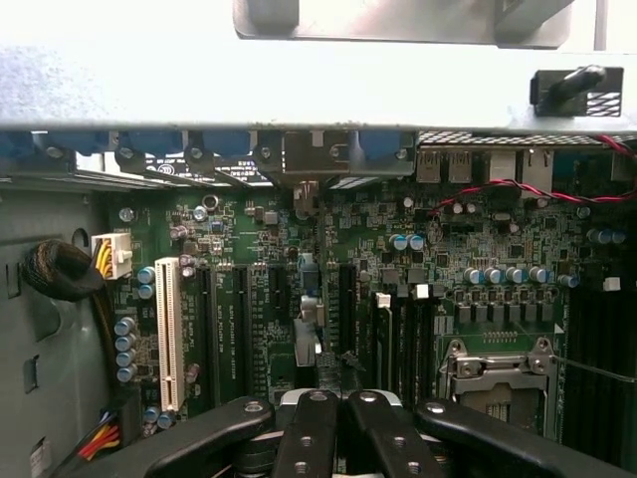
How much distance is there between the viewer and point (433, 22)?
0.24 m

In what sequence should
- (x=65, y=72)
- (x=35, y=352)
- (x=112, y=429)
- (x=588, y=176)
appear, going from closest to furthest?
1. (x=65, y=72)
2. (x=35, y=352)
3. (x=112, y=429)
4. (x=588, y=176)

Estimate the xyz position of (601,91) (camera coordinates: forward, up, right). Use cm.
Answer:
(8.0, 3.2, 5.9)

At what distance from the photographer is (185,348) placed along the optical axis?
0.754ft

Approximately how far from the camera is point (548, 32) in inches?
9.50

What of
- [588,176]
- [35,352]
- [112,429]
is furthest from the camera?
[588,176]

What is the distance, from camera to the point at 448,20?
0.783ft

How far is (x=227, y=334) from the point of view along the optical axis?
231 millimetres

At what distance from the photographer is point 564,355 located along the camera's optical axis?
0.802 ft

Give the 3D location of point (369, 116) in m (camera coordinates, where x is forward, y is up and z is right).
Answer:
(0.078, 0.025, 0.010)

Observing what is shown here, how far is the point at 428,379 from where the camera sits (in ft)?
0.78

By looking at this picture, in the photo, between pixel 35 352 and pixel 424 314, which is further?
pixel 424 314

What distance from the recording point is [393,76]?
0.08 m

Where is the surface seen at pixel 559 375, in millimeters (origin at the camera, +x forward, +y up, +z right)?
(245, -84, 153)

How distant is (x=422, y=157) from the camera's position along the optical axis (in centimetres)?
21.2

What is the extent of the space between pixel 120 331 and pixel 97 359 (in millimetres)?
20

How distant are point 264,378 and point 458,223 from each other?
0.486 feet

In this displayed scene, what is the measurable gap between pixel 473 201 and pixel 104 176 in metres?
0.19

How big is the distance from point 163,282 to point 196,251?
25 millimetres

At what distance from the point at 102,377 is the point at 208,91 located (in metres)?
0.21

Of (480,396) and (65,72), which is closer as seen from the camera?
(65,72)

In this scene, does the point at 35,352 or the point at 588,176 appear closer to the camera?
the point at 35,352

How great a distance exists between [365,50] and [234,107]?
28mm
